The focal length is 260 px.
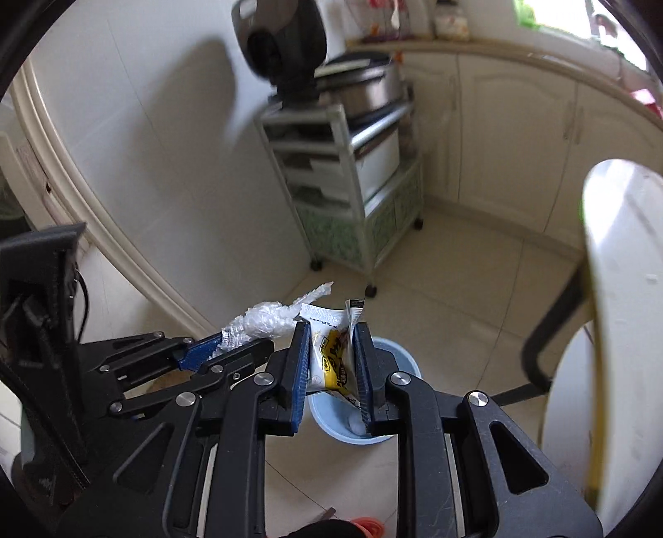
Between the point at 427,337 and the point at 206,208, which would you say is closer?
the point at 206,208

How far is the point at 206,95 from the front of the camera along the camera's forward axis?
50.2 cm

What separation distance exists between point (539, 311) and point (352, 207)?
2.514 feet

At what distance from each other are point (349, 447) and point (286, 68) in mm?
976

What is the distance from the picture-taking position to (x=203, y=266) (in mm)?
713

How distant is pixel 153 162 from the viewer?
1.577 feet

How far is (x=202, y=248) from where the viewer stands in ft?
2.265

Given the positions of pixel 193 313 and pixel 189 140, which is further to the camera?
pixel 193 313

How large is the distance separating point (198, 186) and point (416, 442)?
0.720 meters

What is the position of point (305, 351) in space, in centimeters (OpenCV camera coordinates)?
(-0.9, 3.3, 9.7)

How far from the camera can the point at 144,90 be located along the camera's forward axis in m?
0.371

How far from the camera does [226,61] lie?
48.3 centimetres

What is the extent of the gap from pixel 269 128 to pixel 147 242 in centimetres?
46.6

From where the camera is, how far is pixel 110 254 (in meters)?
0.463

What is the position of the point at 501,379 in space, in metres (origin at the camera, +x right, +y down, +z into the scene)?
(0.531, 0.340, 0.601)

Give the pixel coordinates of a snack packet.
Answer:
[334, 351]

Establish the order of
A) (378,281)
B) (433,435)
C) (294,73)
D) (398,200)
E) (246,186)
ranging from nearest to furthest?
(433,435) → (294,73) → (246,186) → (398,200) → (378,281)

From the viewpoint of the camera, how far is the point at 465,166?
82.9 centimetres

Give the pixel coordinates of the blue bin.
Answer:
(405, 360)
